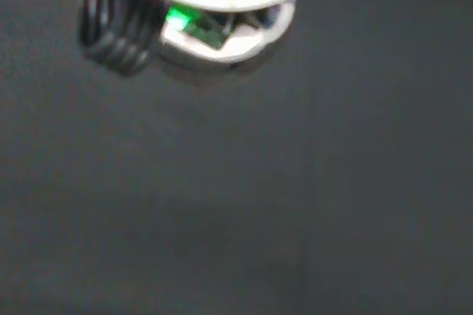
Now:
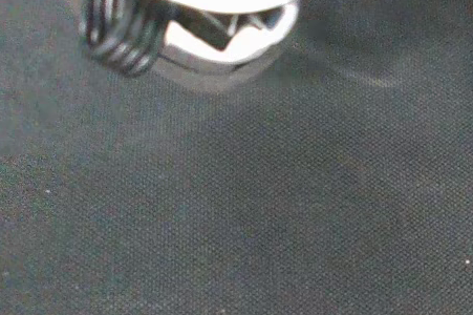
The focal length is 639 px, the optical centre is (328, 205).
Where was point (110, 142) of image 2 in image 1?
[179, 187]
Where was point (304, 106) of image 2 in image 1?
[247, 188]
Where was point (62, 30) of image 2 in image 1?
[166, 145]
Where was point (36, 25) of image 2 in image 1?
[157, 142]
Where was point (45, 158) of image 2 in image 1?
[156, 188]
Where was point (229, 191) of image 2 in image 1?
[217, 211]
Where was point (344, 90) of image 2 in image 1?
[262, 185]
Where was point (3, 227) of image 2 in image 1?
[140, 208]
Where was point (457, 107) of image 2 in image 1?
[299, 199]
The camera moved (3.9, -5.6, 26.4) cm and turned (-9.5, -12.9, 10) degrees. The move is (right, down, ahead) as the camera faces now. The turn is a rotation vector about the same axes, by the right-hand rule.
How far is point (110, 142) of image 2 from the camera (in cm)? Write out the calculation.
In image 1: (179, 187)
Lens distortion: small
With the camera's turn undone = (179, 187) rotated by (9.5, 12.9, -10) degrees = (314, 95)
Disparity in x = 314 - 110 = 204 px
Pixels from centre = 314 - 328 = -14 px
Depth = (focal length × move right - pixels from centre × move ahead) / disparity = (639 × 3.9 - (-14) × 26.4) / 204 = (2492.1 - (-369.6)) / 204 = 2861.7 / 204 = 14.0 cm
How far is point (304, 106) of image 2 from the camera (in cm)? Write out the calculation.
In image 1: (247, 188)
Lens distortion: small
With the camera's turn undone = (247, 188) rotated by (9.5, 12.9, -10) degrees = (380, 83)
Disparity in x = 380 - 304 = 76 px
Pixels from centre = 380 - 328 = 52 px
Depth = (focal length × move right - pixels from centre × move ahead) / disparity = (639 × 3.9 - 52 × 26.4) / 76 = (2492.1 - 1372.8) / 76 = 1119.3 / 76 = 14.7 cm
